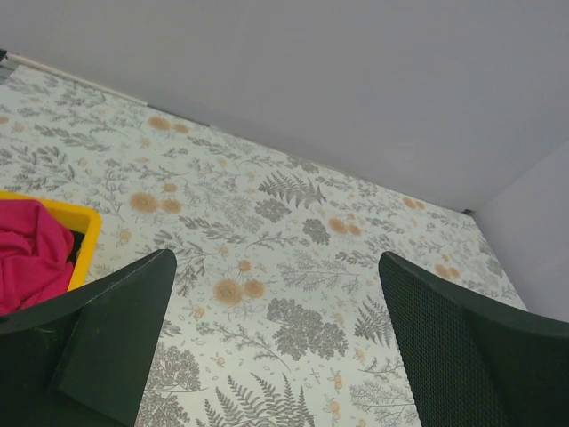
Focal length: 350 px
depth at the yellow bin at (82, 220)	39 cm.
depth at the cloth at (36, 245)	33 cm.
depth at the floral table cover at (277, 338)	46 cm.
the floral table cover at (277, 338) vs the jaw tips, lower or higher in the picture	Lower.
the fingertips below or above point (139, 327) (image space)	Above.
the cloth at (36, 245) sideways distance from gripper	Left 23 cm.
